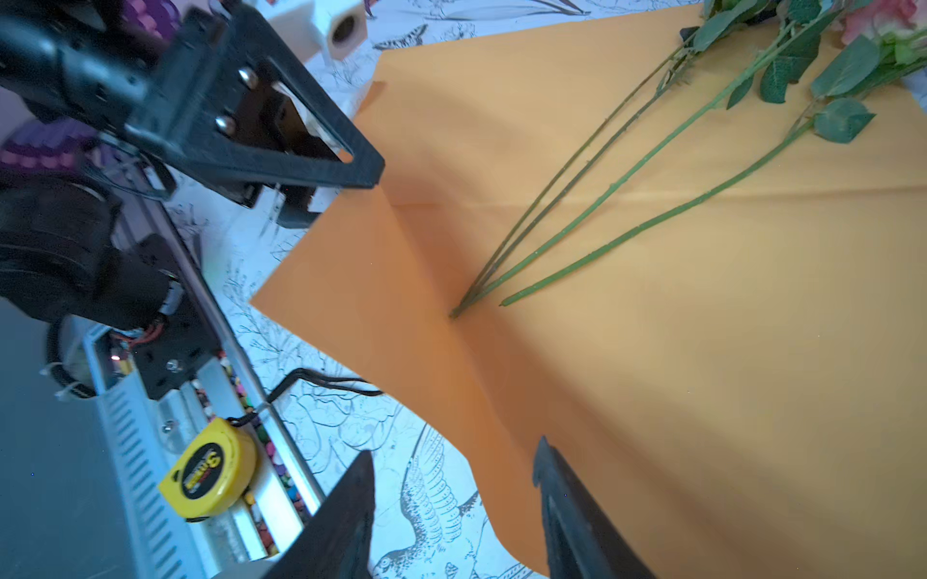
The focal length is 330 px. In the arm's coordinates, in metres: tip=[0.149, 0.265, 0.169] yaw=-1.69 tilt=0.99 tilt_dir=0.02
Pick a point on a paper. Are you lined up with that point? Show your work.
Paper: at (716, 368)
Going straight down, the gripper lands at: (497, 471)
Error right in the image ≈ 0.160 m
Error up in the image ≈ 0.059 m
Image right, in the arm's axes = (cos(yaw), sin(yaw)) = (cos(-1.69), sin(-1.69)) = (-0.119, -0.993)
Image up, in the arm's axes = (-sin(yaw), cos(yaw)) = (0.993, -0.119)
Move = error right · image right + error up · image up = 0.160 · (-0.119, -0.993) + 0.059 · (0.993, -0.119) = (0.040, -0.166) m
Goal = tip + move = (0.149, 0.265) + (0.040, -0.166) = (0.189, 0.099) m
Length of the move = √(0.040² + (-0.166)²) = 0.171 m
Lined up (within 0.02 m)? 0.171 ≥ 0.02, so no
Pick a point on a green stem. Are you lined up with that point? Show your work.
Green stem: at (799, 131)
Going straight down, the gripper lands at: (497, 471)
Error right in the image ≈ 0.293 m
Error up in the image ≈ 0.253 m
Image right, in the arm's axes = (cos(yaw), sin(yaw)) = (cos(-1.69), sin(-1.69)) = (-0.119, -0.993)
Image up, in the arm's axes = (-sin(yaw), cos(yaw)) = (0.993, -0.119)
Move = error right · image right + error up · image up = 0.293 · (-0.119, -0.993) + 0.253 · (0.993, -0.119) = (0.216, -0.321) m
Goal = tip + move = (0.149, 0.265) + (0.216, -0.321) = (0.365, -0.056) m
Length of the move = √(0.216² + (-0.321)²) = 0.387 m
Lined up (within 0.02 m)? 0.387 ≥ 0.02, so no
